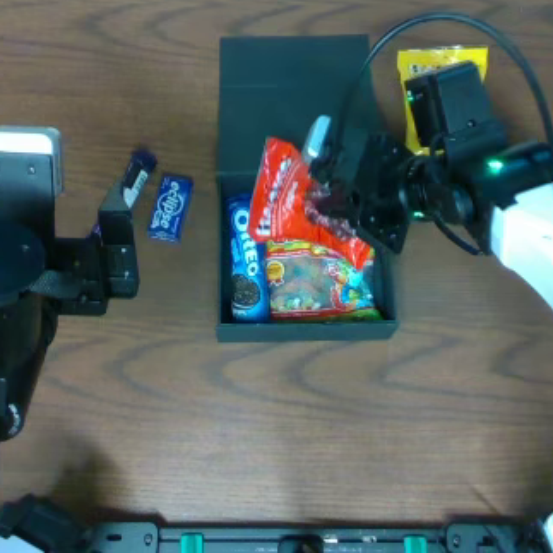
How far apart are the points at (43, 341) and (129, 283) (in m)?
0.09
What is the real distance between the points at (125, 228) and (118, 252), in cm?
1.7
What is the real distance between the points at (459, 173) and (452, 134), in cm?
4.8
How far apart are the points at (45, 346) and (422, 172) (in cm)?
37.5
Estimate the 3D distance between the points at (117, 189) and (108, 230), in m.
0.05
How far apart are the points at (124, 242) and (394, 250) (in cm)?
30.3
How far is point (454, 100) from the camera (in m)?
0.62
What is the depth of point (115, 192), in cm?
53.9
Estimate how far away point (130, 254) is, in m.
0.51
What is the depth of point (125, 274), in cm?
52.2
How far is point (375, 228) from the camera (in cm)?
71.5
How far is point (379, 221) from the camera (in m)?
0.72
